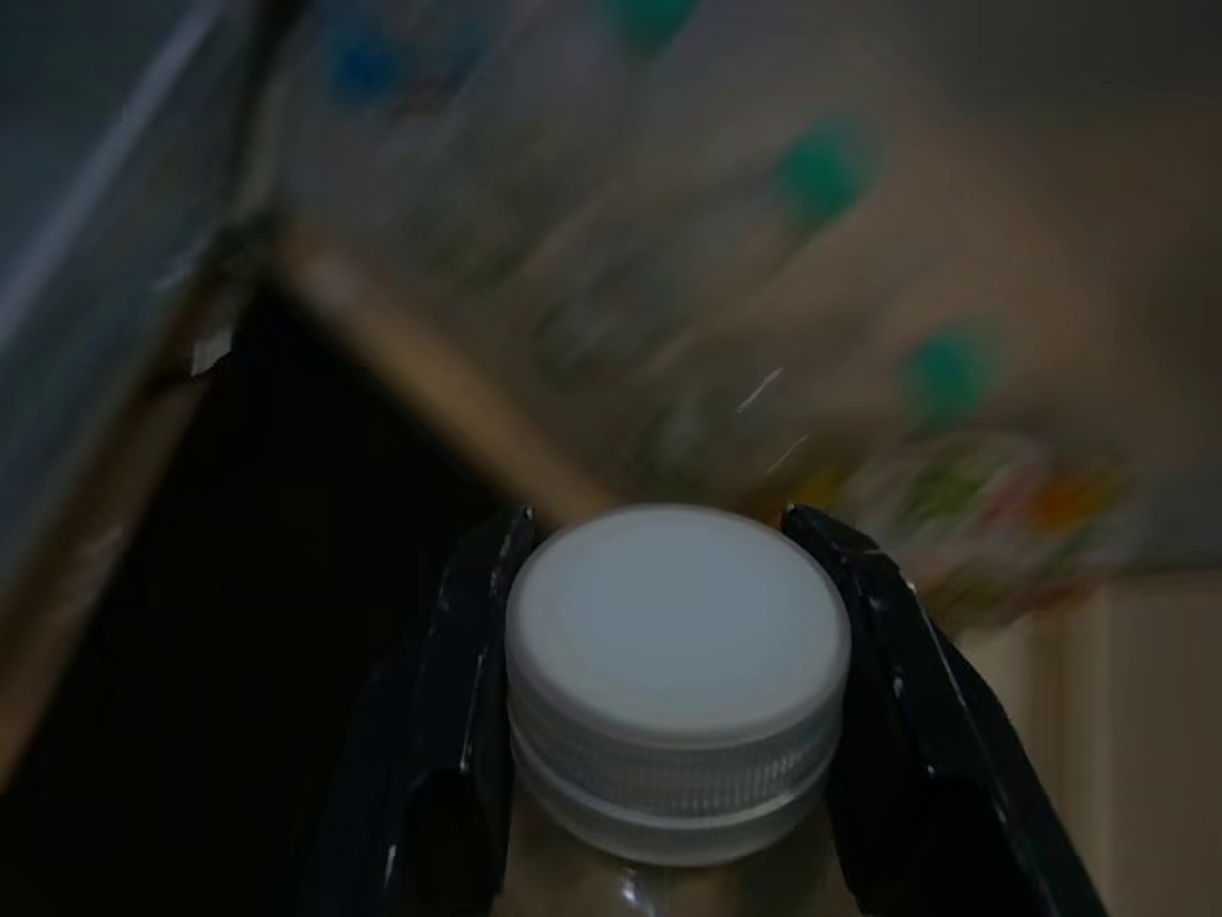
<question>What's the grasp width for the white cap? Answer in a sentence.</question>
<answer>For the white cap, the width is 3.1 centimetres.</answer>
